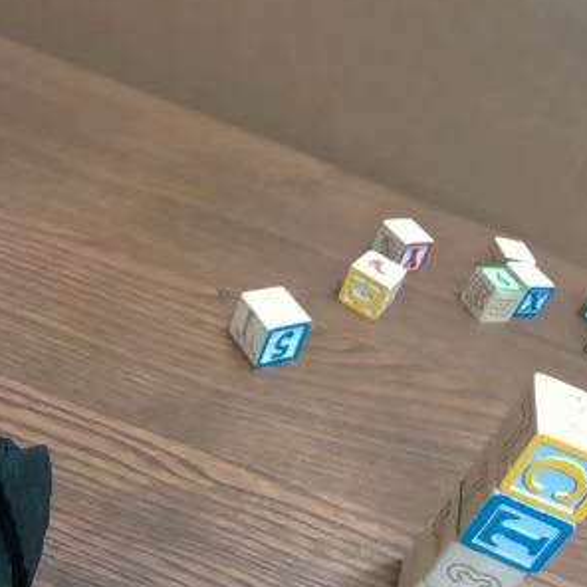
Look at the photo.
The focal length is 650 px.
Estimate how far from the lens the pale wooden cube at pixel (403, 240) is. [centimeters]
It's roughly 48 cm from the lens.
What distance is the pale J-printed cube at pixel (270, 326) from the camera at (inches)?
It's roughly 13 in from the lens.
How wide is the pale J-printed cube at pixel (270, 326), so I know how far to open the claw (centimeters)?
Probably around 4 cm.
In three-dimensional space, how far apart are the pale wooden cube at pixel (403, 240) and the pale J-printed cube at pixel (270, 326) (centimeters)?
About 17 cm, straight-line.
